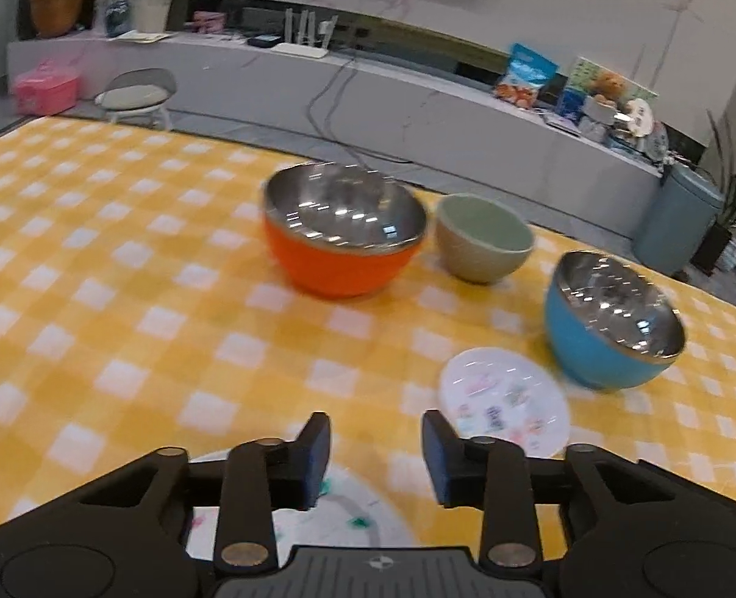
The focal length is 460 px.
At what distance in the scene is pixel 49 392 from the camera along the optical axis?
0.223 m

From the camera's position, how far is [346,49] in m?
1.624

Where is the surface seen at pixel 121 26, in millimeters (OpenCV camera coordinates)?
(-1086, -1203, 1510)

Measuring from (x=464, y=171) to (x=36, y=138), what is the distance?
4.721ft

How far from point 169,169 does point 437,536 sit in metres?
0.436

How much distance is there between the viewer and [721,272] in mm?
1677

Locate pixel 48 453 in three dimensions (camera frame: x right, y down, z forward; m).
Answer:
(-0.178, 0.084, 0.195)

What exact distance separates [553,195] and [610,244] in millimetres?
288

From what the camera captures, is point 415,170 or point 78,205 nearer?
point 78,205

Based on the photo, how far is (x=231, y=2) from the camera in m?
1.580

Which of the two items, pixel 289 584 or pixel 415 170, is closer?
pixel 289 584

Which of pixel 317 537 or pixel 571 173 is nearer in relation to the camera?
pixel 317 537

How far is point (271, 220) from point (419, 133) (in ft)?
4.632

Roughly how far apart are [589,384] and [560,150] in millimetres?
1424

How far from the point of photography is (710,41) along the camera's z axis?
125.1cm

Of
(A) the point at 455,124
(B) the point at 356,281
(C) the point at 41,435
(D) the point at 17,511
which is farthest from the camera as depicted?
(A) the point at 455,124

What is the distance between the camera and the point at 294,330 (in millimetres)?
310

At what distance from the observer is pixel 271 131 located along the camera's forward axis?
5.298 feet

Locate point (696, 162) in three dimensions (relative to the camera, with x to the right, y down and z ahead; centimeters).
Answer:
(147.0, -63.1, 158.5)

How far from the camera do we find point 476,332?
351 millimetres

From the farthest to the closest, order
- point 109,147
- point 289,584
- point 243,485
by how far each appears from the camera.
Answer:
1. point 109,147
2. point 243,485
3. point 289,584

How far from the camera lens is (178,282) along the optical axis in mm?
322

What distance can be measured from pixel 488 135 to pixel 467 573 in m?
1.655
